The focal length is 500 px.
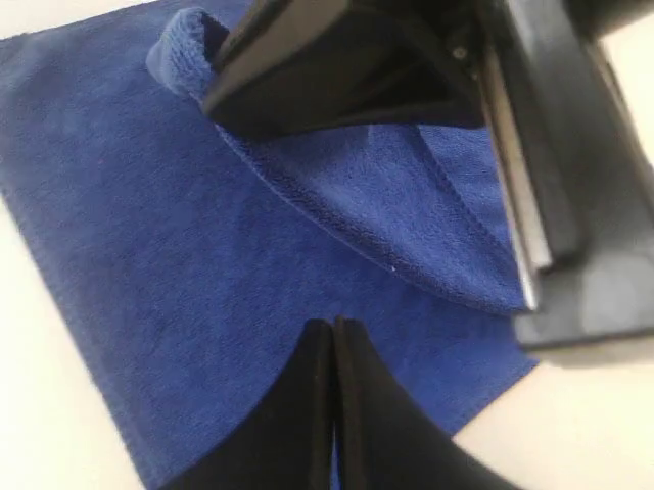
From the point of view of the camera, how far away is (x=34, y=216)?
251 mm

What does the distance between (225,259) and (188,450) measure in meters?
0.091

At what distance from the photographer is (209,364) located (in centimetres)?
24.6

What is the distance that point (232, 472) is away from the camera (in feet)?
0.204

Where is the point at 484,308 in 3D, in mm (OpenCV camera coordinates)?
(89, 48, 282)

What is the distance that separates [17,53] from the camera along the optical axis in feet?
0.909

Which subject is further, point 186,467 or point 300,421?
point 186,467

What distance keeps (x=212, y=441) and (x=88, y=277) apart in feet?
0.323

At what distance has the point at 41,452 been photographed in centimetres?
21.9

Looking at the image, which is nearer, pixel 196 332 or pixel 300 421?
pixel 300 421

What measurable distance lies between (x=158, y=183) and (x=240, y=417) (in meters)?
0.127

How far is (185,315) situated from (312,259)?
71 millimetres

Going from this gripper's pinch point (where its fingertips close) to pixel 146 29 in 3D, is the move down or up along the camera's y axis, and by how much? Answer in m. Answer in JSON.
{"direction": "up", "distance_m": 0.146}

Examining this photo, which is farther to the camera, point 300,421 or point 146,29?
point 146,29

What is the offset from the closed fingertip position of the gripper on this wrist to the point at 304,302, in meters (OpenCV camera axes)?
(-0.013, 0.011, 0.146)

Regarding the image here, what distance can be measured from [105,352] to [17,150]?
0.114 m

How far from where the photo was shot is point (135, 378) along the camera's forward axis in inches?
9.32

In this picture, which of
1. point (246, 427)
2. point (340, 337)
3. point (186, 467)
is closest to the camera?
point (246, 427)

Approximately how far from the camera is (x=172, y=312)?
0.250 meters

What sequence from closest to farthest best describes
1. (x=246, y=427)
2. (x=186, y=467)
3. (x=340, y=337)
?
(x=246, y=427), (x=340, y=337), (x=186, y=467)

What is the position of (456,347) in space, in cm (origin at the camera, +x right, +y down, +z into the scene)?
(7.1, 6.8, 27.3)

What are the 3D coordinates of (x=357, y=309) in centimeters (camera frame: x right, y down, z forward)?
(1.7, 4.7, 27.0)

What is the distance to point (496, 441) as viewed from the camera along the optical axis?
0.854 ft

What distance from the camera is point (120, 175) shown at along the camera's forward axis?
10.51 inches

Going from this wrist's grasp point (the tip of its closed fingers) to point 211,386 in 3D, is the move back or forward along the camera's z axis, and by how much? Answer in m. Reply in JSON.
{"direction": "forward", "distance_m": 0.124}

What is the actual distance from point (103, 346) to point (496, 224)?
0.715 feet

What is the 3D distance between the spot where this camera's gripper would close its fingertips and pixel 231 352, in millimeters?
143
